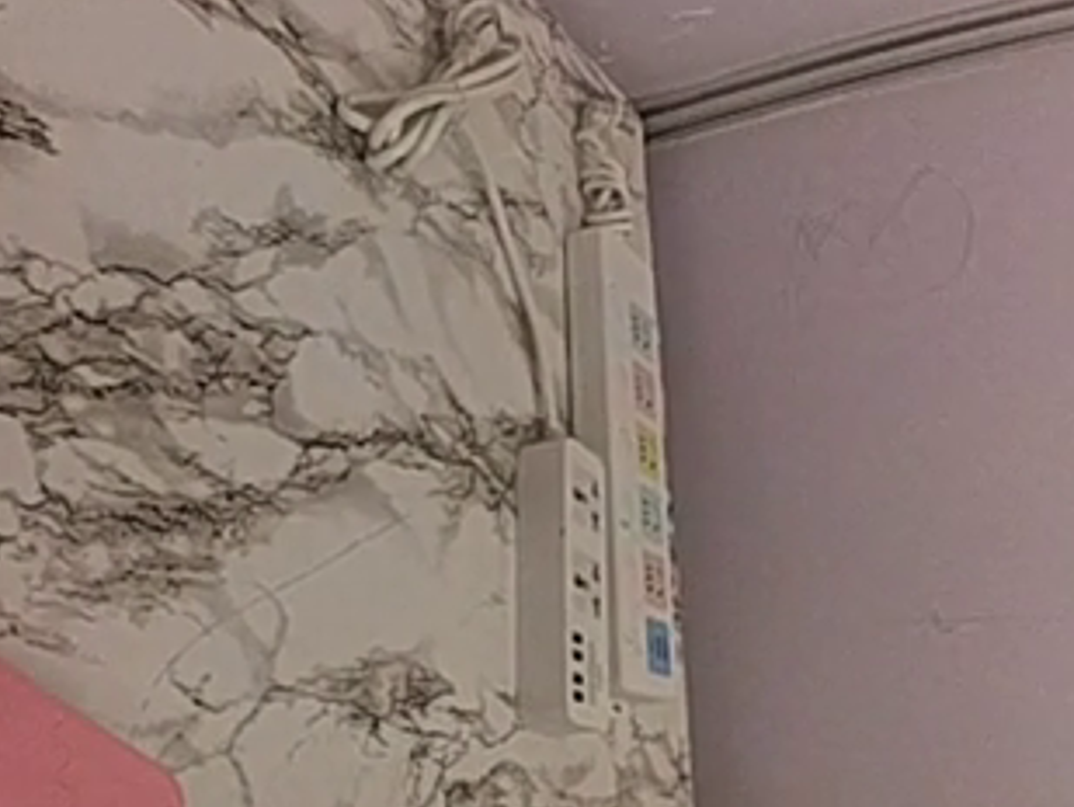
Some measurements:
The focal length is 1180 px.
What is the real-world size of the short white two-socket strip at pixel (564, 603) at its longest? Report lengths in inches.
6.2 in.
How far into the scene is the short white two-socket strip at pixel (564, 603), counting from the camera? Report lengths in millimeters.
617 mm.
